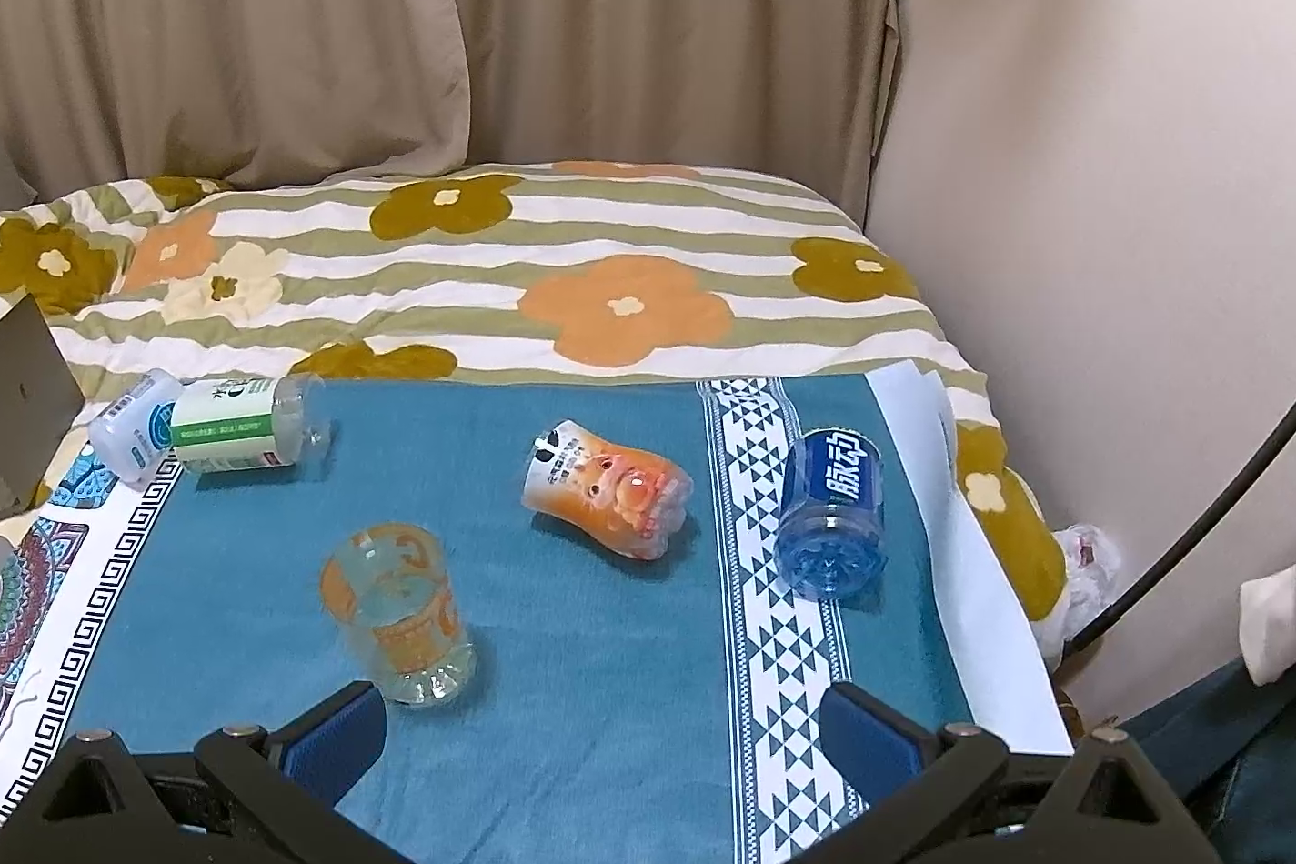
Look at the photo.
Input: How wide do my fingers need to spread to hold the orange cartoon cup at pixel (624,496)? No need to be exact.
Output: 5 centimeters.
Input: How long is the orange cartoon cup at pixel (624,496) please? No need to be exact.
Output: 9 centimeters.
